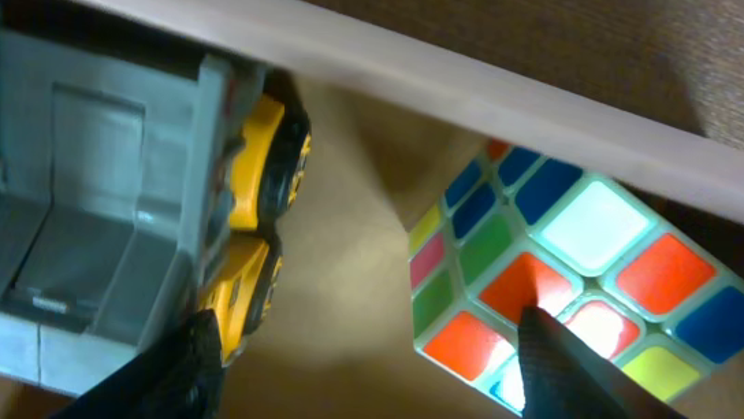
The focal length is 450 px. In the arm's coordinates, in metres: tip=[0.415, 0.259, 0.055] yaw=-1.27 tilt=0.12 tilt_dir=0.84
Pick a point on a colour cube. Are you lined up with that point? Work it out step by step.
Colour cube: at (654, 316)
Spot straight below the gripper: (368, 213)
Error right in the picture ≈ 0.066 m
Error up in the picture ≈ 0.003 m
Picture right, in the arm's axes = (cos(yaw), sin(yaw)) = (cos(-1.27), sin(-1.27)) = (0.296, -0.955)
Picture up, in the arm's axes = (-sin(yaw), cos(yaw)) = (0.955, 0.296)
Move = error right · picture right + error up · picture up = 0.066 · (0.296, -0.955) + 0.003 · (0.955, 0.296) = (0.022, -0.062) m
Target = tip + move = (0.415, 0.259) + (0.022, -0.062) = (0.437, 0.197) m
Distance to move = √(0.022² + (-0.062)²) = 0.066 m
Lined up (within 0.02 m)? 0.066 ≥ 0.02, so no
